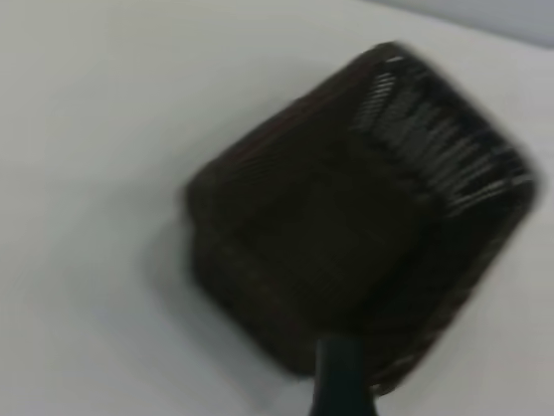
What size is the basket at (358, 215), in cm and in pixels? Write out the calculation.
Actual size ≈ 26.8 cm
Edge pixels: (248, 331), (465, 101)
Size in the image = √((465 − 248)² + (331 − 101)²) = 316 px
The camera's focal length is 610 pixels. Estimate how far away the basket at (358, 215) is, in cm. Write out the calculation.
Distance from the camera = focal length × actual size / size in the image = 610 × 26.8 / 316 = 51.7 cm
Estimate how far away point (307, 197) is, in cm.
55.9
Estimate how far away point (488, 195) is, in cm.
52.8
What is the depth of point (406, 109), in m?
0.555
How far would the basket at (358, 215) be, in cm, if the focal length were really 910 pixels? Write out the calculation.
Distance from the camera = focal length × actual size / size in the image = 910 × 26.8 / 316 = 77.2 cm
